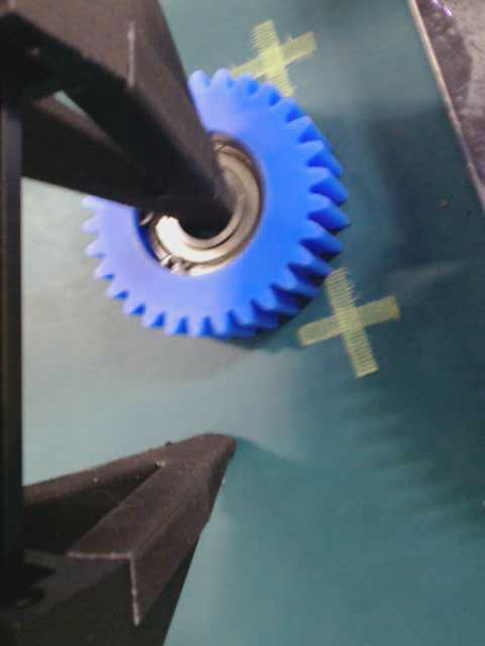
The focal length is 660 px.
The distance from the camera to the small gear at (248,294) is 149 millimetres.
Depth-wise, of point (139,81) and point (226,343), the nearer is point (139,81).
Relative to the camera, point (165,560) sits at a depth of 105 millimetres.
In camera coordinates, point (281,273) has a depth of 146 millimetres.
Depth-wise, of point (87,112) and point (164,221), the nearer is point (87,112).
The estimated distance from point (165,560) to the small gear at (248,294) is 64 millimetres.
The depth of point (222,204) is 146 millimetres.
